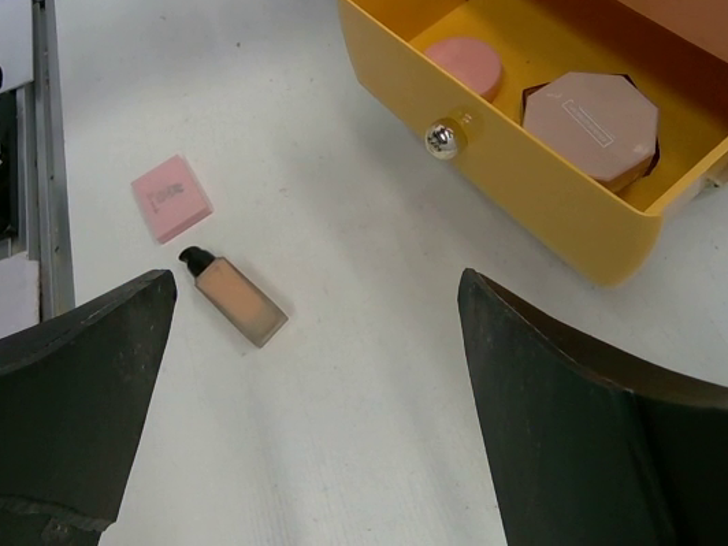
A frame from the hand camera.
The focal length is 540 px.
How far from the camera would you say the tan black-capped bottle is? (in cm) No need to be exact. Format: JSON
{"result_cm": 40}
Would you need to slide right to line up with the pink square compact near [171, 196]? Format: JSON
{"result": false}
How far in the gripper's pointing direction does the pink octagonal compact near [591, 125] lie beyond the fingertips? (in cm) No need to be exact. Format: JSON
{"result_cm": 13}
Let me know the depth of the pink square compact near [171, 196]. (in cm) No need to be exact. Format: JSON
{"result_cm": 48}
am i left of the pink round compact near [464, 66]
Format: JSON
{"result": true}
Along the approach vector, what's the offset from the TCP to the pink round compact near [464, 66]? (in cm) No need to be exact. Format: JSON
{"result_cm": 21}
